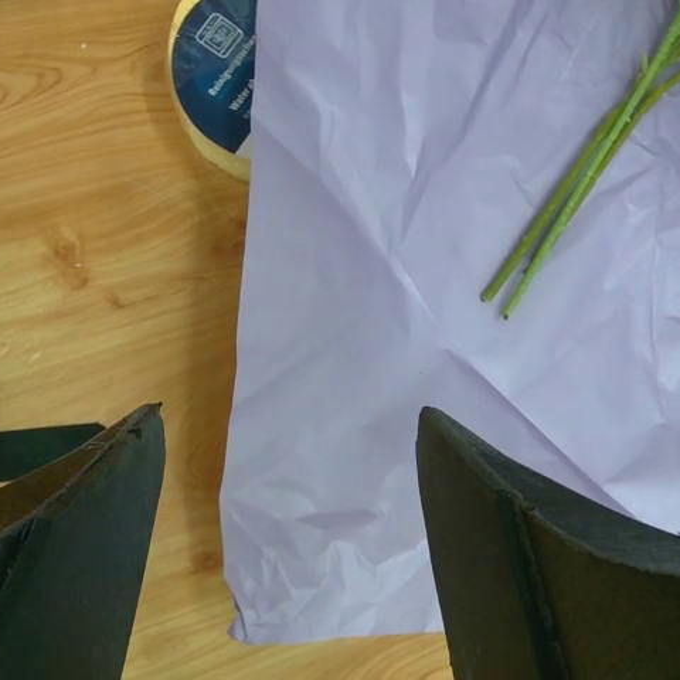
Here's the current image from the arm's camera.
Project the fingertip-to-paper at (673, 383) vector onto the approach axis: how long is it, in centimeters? About 13.4 centimeters.
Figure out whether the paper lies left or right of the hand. Right.
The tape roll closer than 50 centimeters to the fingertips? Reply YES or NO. YES.
